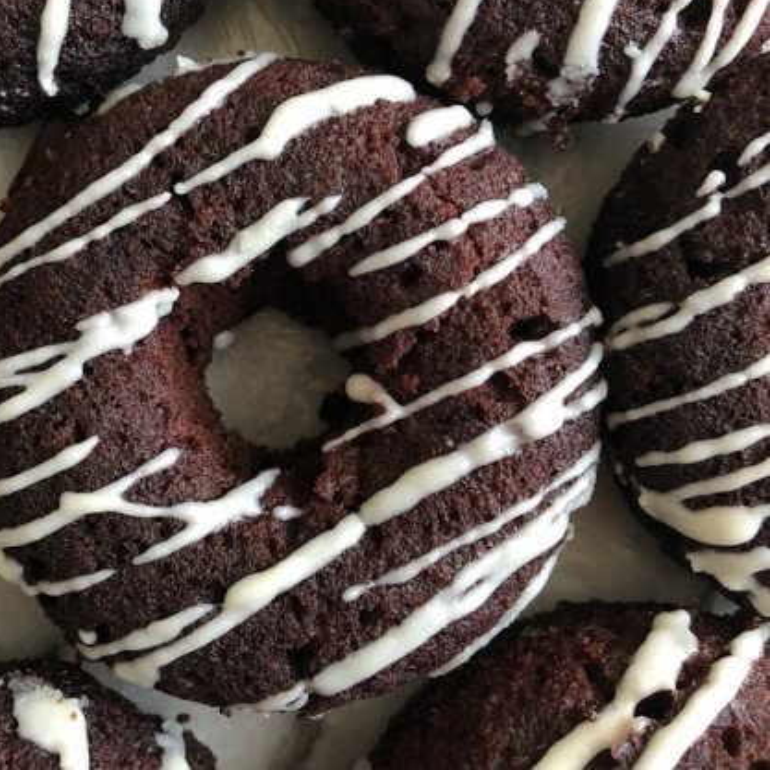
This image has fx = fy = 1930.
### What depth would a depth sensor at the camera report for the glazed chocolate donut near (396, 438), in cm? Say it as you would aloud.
Twenty-four centimetres

